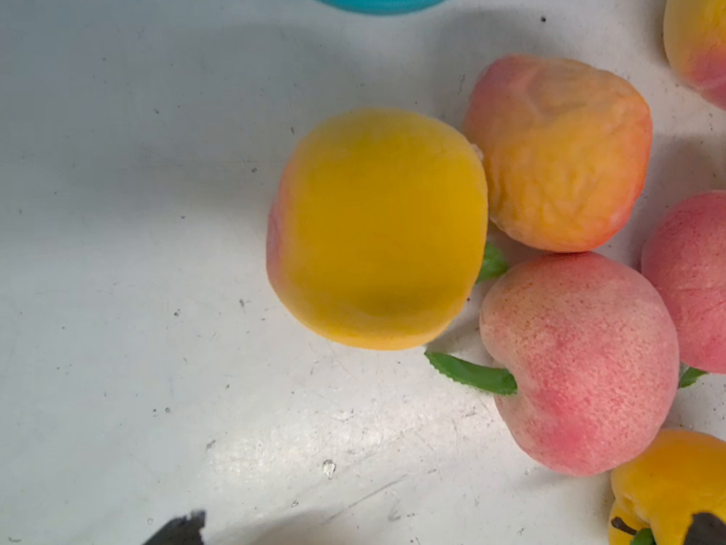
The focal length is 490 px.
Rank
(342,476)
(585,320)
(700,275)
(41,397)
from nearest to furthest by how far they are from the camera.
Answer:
1. (585,320)
2. (700,275)
3. (41,397)
4. (342,476)

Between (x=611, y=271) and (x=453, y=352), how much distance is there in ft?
0.263

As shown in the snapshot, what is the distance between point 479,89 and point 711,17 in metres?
0.098

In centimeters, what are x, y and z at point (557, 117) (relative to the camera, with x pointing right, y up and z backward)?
(6.4, 4.7, -15.2)

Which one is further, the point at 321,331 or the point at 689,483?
the point at 689,483

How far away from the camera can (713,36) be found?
175 mm

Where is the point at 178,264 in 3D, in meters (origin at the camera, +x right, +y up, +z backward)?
(-0.070, 0.003, -0.203)

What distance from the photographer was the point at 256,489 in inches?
8.72

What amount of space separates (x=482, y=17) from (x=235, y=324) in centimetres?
15.9

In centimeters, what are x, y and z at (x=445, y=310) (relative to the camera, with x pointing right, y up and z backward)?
(2.6, -1.1, -15.0)

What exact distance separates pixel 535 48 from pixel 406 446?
0.586 feet

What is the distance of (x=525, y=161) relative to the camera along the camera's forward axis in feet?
0.518

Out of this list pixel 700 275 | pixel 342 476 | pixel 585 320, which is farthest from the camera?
pixel 342 476

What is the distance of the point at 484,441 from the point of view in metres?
0.233

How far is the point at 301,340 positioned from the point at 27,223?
105 mm

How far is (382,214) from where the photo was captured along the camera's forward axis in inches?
5.30

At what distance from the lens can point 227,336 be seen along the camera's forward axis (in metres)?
0.210

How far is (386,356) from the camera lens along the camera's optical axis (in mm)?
221

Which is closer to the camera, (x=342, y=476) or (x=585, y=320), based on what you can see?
(x=585, y=320)

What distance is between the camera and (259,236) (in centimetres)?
20.6

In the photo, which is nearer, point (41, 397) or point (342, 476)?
point (41, 397)

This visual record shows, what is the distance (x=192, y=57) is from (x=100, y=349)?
0.360 ft

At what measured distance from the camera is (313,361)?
21.6cm
